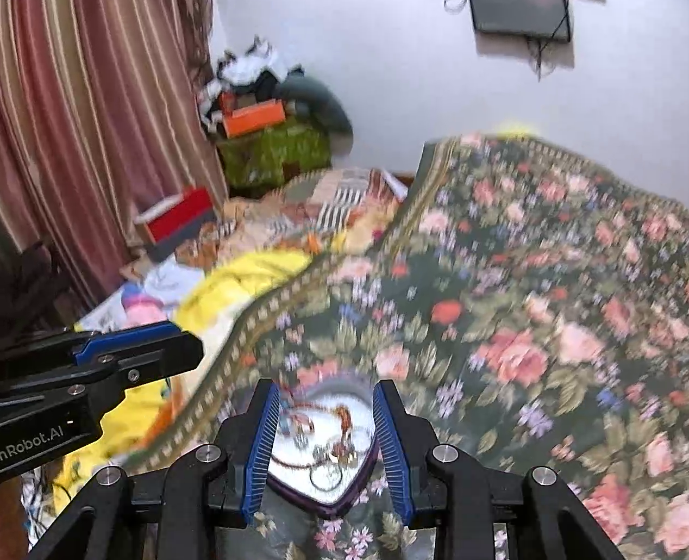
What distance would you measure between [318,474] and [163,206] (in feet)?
3.731

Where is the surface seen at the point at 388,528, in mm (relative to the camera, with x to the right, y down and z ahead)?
(32, 161, 175)

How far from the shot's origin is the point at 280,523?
179mm

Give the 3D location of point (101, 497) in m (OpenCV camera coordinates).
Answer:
(-0.053, 0.047, 0.047)

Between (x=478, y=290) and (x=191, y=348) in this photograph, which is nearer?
(x=191, y=348)

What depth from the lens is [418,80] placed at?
4.328 feet

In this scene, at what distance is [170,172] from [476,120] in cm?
151.3

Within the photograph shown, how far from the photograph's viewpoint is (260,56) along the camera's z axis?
1.354 metres

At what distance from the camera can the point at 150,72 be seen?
4.284 feet

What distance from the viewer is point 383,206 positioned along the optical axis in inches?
39.93

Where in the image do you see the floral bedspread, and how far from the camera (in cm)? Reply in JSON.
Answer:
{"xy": [549, 356], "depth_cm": 24.5}

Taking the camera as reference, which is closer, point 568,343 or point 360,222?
point 568,343

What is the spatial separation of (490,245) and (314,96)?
1277 mm

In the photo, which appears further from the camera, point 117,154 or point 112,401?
point 117,154

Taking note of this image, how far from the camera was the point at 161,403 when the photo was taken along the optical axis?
381mm

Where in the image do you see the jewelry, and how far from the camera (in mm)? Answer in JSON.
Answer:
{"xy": [329, 450], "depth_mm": 206}

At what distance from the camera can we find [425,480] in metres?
0.067

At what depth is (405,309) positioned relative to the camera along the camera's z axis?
0.329m

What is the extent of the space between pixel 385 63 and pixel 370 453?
63.95 inches
